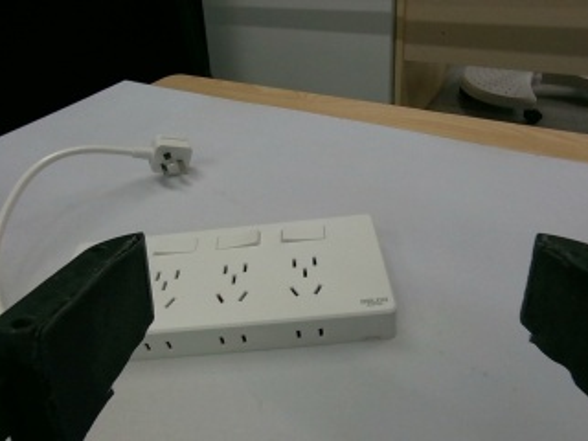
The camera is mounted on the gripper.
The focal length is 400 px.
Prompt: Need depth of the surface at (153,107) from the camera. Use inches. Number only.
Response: 21.6

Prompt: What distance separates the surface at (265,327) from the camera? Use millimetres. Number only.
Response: 220

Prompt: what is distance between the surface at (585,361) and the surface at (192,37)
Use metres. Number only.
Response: 1.601

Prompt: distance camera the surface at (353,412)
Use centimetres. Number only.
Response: 19.7

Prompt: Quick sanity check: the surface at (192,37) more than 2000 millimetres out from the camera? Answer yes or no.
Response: No

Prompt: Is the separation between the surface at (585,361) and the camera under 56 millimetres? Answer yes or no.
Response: No

